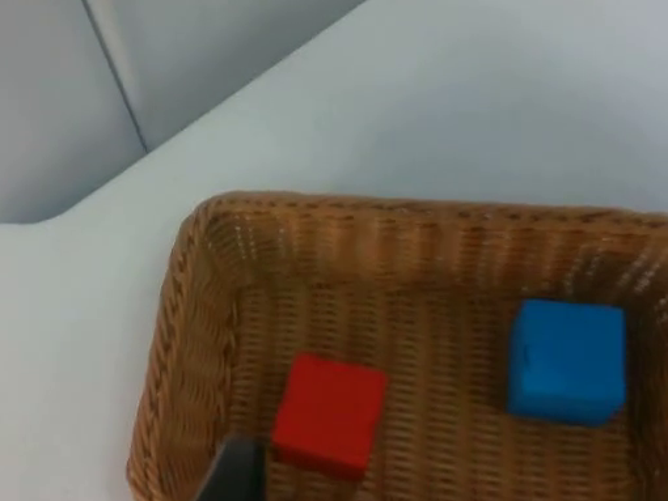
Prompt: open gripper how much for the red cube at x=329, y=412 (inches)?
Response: about 1.9 in

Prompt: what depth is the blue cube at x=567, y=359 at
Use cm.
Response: about 40.5 cm

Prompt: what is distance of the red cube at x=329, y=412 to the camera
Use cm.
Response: about 40.8 cm

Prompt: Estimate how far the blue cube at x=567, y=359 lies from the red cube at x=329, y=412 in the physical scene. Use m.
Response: about 0.122 m

